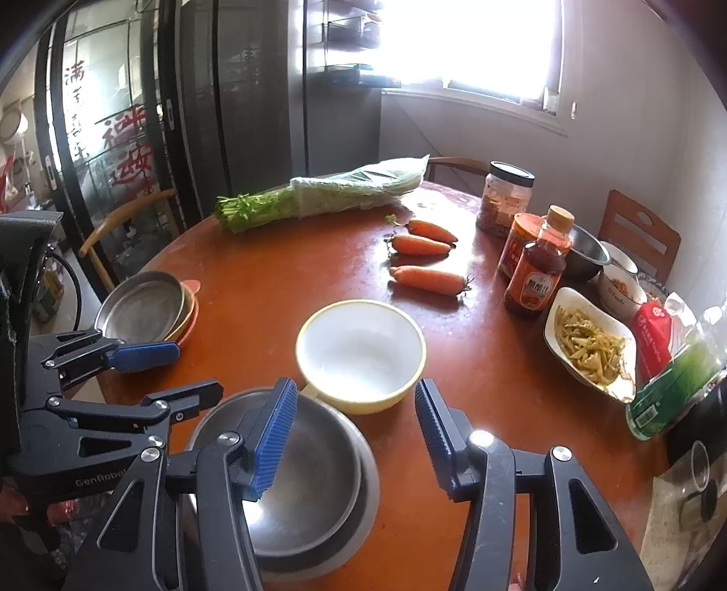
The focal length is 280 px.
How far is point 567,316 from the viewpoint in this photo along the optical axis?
0.315 metres

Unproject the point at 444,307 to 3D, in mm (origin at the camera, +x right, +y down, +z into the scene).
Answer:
(110, -4, 346)

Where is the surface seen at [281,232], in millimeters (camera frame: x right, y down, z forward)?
(-136, -137, 468)

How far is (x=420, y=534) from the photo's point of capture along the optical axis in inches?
6.46

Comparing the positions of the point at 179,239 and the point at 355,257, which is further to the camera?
the point at 179,239

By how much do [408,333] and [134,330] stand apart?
32.1 centimetres

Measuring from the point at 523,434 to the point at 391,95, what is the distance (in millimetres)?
1499

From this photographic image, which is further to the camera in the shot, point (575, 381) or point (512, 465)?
point (575, 381)

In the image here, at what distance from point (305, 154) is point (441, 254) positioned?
2.566 ft

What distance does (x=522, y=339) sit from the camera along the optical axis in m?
0.310

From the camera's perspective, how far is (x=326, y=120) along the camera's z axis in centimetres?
92.2

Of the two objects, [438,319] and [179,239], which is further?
[179,239]

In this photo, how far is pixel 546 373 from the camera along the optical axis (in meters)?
0.273

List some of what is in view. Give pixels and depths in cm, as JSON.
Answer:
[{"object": "stacked steel-topped plates", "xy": [145, 309], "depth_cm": 28.4}]

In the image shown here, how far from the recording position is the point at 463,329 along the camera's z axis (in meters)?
0.320

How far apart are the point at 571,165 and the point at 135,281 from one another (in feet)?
4.945

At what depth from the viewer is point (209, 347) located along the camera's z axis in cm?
28.8

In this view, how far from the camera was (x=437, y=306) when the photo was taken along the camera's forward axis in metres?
0.348
